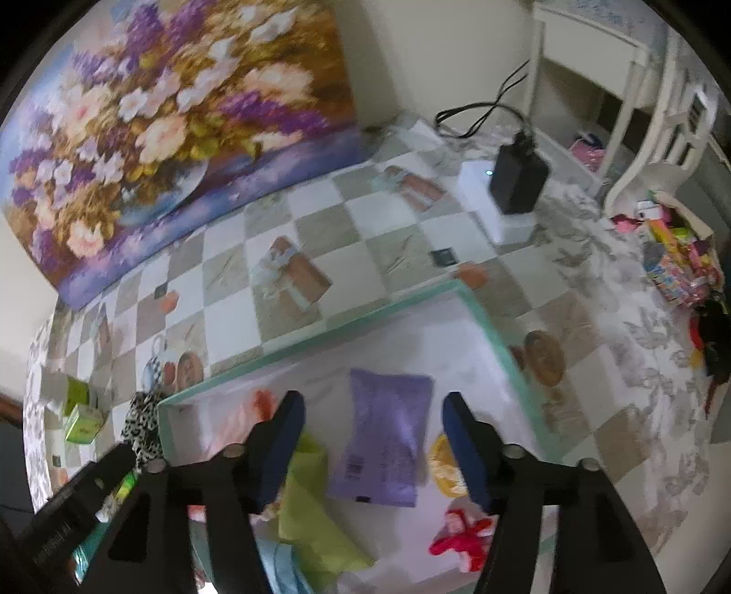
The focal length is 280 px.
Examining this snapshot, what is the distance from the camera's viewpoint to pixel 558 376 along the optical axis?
0.21m

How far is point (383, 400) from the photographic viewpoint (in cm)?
19.4

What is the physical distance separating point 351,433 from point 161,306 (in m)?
0.28

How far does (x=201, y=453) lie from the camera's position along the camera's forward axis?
0.20 metres

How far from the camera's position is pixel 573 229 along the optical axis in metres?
0.27

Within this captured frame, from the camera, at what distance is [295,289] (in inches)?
10.41

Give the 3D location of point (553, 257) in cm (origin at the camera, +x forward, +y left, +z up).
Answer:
(25.8, -20.4, 7.1)

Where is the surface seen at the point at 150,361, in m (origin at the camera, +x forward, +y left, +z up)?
(0.251, 0.255, -0.046)

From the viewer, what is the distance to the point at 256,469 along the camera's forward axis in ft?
0.22

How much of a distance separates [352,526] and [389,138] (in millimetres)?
480

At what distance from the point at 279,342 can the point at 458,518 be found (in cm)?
20.8

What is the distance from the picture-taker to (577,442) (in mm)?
182

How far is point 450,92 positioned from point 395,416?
19.58 inches

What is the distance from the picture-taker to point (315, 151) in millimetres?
313

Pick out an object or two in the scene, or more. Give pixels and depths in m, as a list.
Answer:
- lime-green cloth (314, 517): 0.163 m
- large flower painting (173, 119): 0.205 m
- tray (320, 339): 0.216 m
- flat lilac pouch (383, 443): 0.182 m

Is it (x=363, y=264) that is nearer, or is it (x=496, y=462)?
(x=496, y=462)

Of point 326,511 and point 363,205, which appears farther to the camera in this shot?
point 363,205

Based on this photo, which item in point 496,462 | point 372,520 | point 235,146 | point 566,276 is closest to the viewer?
point 496,462
